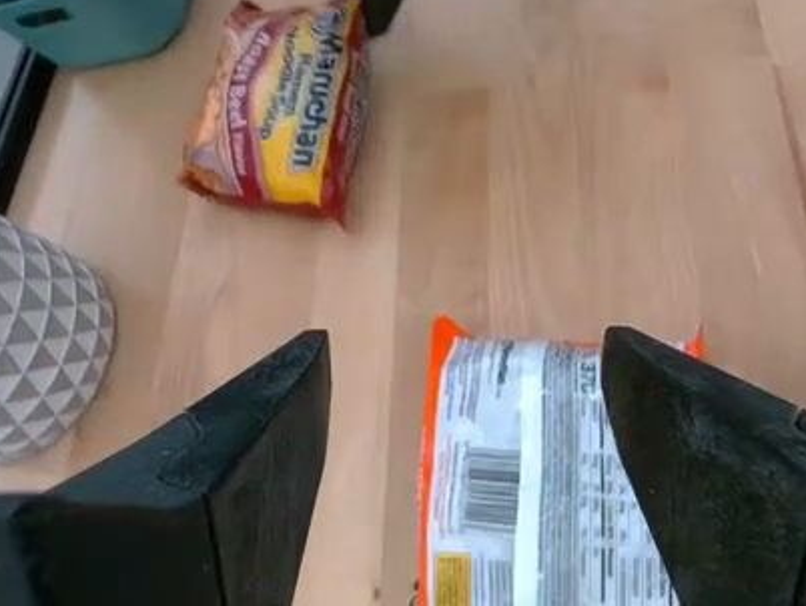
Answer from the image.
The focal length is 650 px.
What's the spatial distance between the red-and-yellow Maruchan packet at 271,147 and the orange-white packet at 508,384? Roughly is fine.

~17 cm

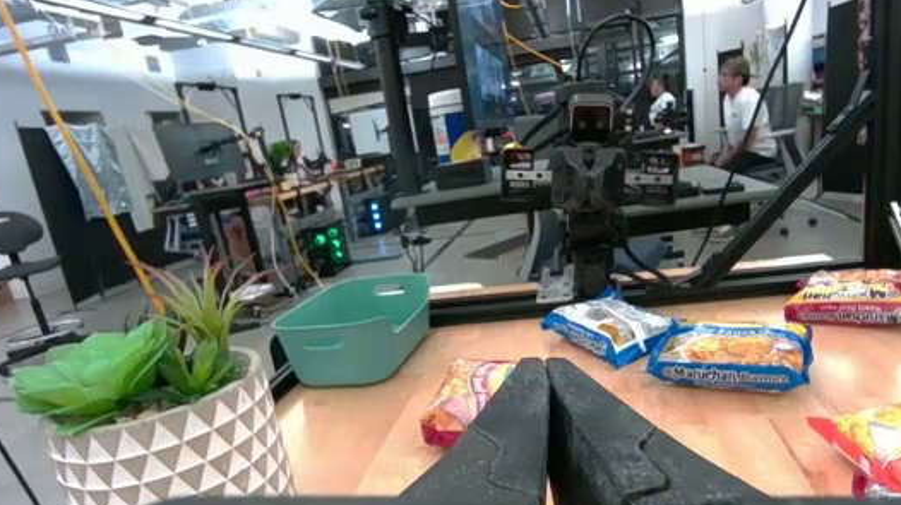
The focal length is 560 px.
What's the spatial distance between the blue-and-white plastic Maruchan noodle packet at 737,356 and the potted green plant at 149,398? Roughly is fine.

~44 cm

